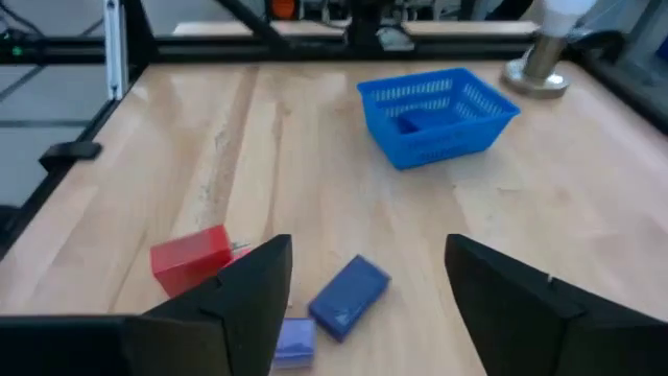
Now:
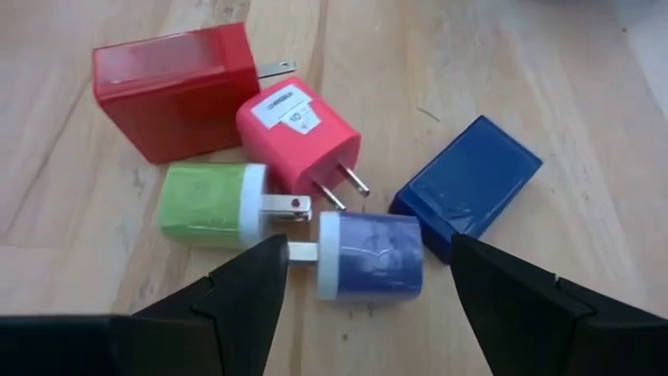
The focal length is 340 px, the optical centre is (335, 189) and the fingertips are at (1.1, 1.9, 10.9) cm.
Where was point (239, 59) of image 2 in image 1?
[221, 245]
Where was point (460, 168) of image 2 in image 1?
[343, 287]
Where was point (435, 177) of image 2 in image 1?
[329, 293]
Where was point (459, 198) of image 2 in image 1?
[341, 304]
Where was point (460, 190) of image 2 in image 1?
[342, 299]
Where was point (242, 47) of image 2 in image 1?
[223, 238]
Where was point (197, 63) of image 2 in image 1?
[200, 249]
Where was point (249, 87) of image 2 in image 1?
[226, 257]
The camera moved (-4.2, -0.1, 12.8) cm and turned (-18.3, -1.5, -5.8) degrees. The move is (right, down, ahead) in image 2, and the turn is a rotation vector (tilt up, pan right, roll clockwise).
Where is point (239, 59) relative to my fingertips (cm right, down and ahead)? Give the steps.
In image 1: (221, 245)
Lens distortion: small
With the camera's turn undone = (221, 245) rotated by (18.3, 1.5, 5.8) degrees = (231, 124)
Shift in y = 124 - 59 = 65 px
Pixels from centre = 124 - 189 = -65 px
Depth = (focal length * move down - pixels from centre * move ahead) / shift = (340 * (-0.1) - (-65) * 12.8) / 65 = (-34 - (-832)) / 65 = 798 / 65 = 12.3 cm
Right of the camera = (x - centre x) * depth / focal length = (239 - 335) * 12.3 / 340 = -3.5 cm
Down from the camera = (y - centre y) * depth / focal length = (59 - 189) * 12.3 / 340 = -4.7 cm
Offset = (right, down, depth) - fingertips = (-3.5, -4.7, 12.3) - (1.1, 1.9, 10.9) = (-4.6, -6.6, 1.4) cm
Between the fingers? no
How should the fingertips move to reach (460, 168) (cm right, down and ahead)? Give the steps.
In image 1: (343, 287)
Lens distortion: small
With the camera's turn undone = (343, 287) rotated by (18.3, 1.5, 5.8) degrees = (347, 177)
Shift in x = 347 - 460 = -113 px
Pixels from centre = 347 - 335 = 12 px
Depth = (focal length * move right - pixels from centre * move ahead) / shift = (340 * (-4.2) - 12 * 12.8) / (-113) = (-1428 - 153.6) / (-113) = -1581.6 / (-113) = 14.0 cm
Right of the camera = (x - centre x) * depth / focal length = (460 - 335) * 14.0 / 340 = 5.1 cm
Down from the camera = (y - centre y) * depth / focal length = (168 - 189) * 14.0 / 340 = -0.9 cm
Offset = (right, down, depth) - fingertips = (5.1, -0.9, 14.0) - (1.1, 1.9, 10.9) = (4.0, -2.8, 3.1) cm
Between the fingers? no
